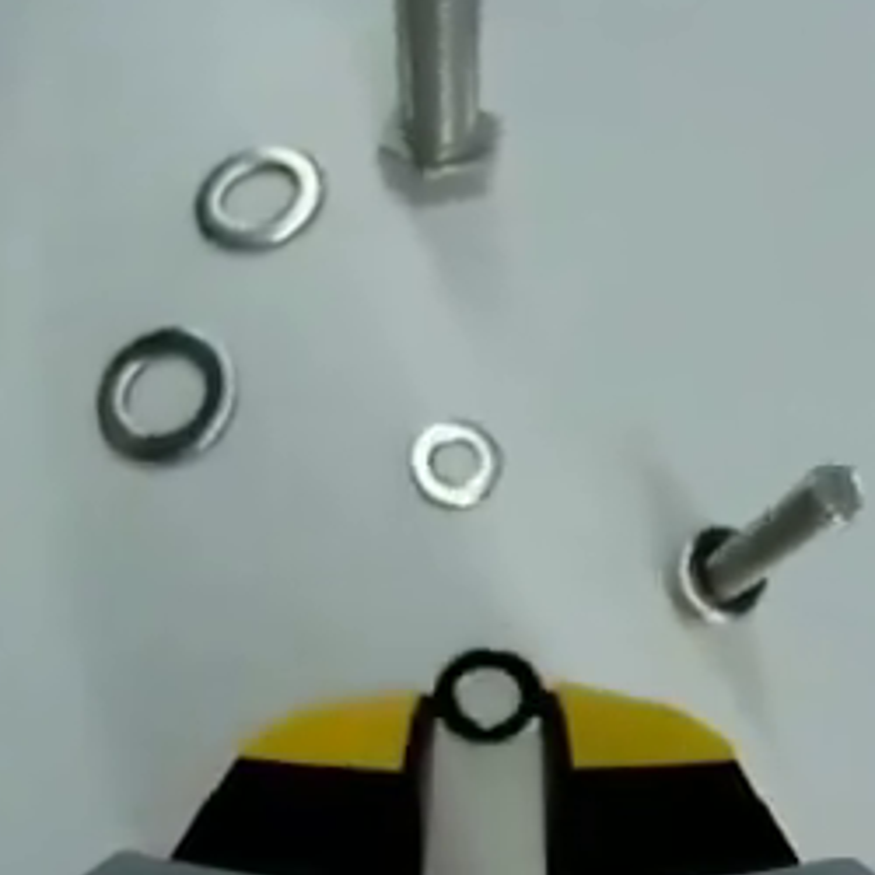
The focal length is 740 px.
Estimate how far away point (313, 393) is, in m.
0.169
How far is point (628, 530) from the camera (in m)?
0.154
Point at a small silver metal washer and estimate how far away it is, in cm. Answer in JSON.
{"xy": [470, 491], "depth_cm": 15.8}
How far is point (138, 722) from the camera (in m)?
0.133
